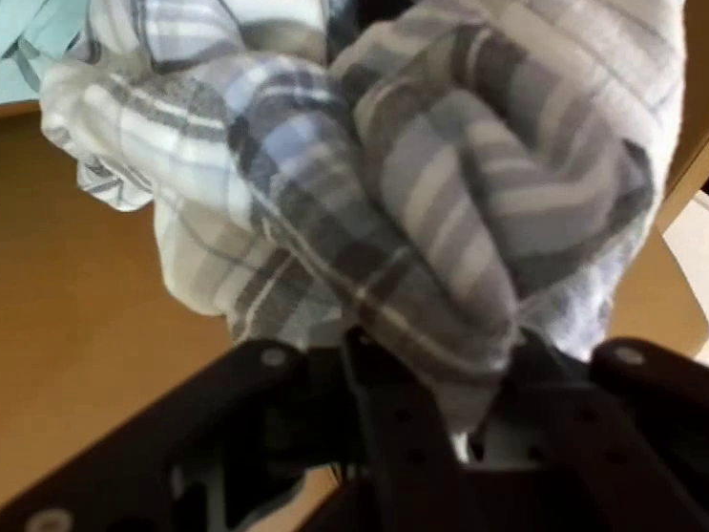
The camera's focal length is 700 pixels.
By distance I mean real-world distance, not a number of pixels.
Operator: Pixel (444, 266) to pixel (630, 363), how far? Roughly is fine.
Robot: 3 centimeters
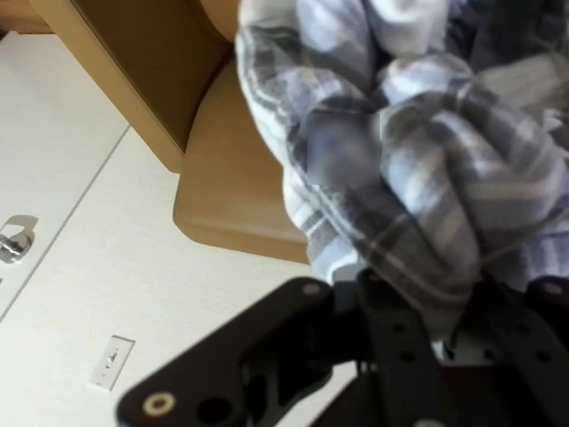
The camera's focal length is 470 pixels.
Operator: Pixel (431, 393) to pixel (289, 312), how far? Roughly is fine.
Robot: 4 centimeters
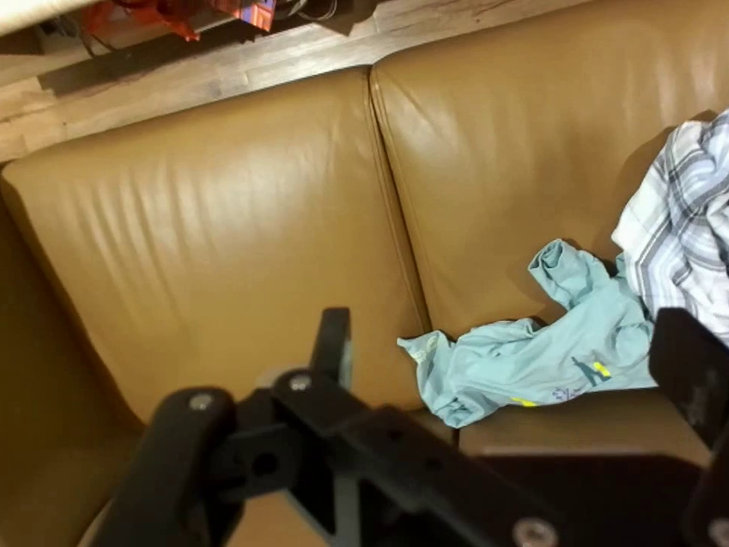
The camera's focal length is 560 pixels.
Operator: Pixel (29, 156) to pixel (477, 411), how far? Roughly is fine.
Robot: 77 centimeters
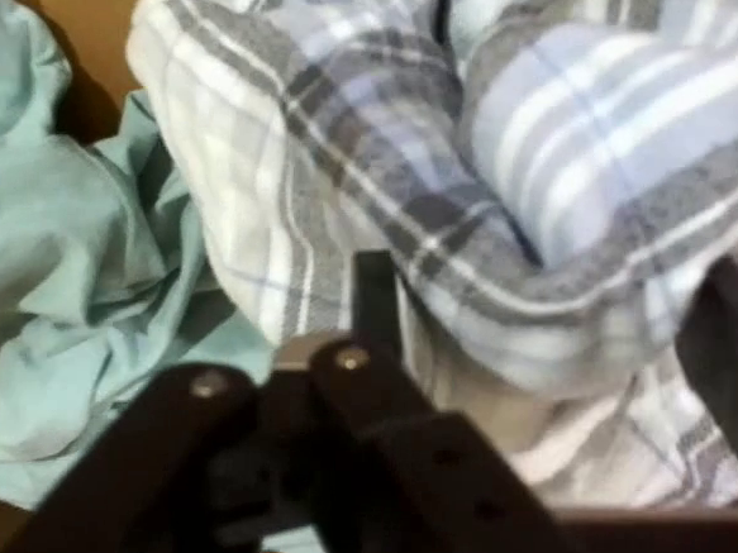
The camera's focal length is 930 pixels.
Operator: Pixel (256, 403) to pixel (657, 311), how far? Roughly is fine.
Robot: 7 centimeters
